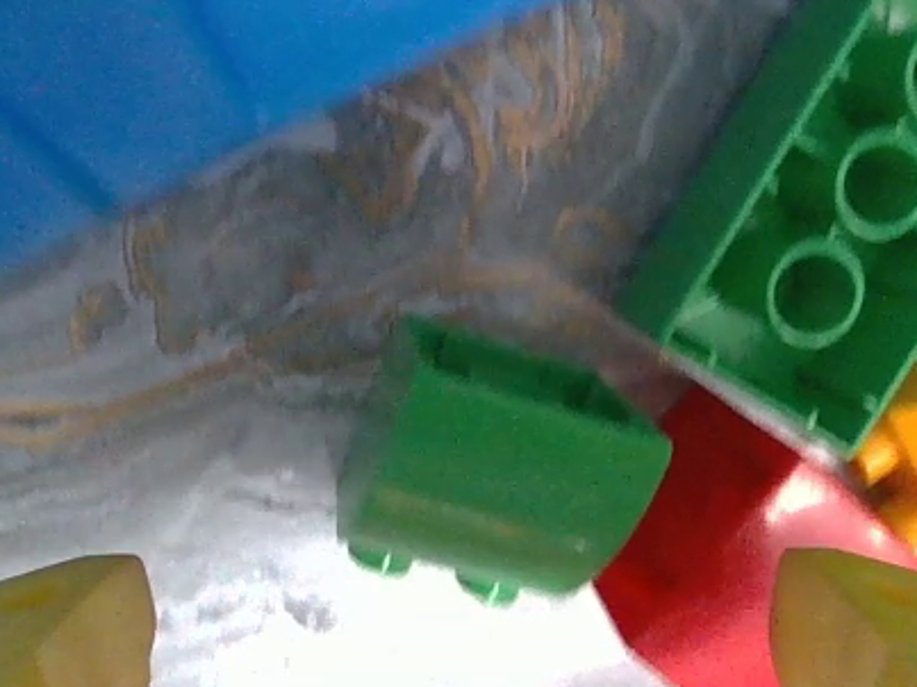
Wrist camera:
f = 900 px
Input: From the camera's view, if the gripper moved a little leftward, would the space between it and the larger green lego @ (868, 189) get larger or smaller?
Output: Larger.
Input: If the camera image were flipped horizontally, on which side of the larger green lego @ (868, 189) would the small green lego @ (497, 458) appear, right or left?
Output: Right.
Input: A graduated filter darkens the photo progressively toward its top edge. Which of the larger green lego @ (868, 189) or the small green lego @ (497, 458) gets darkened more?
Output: The larger green lego.
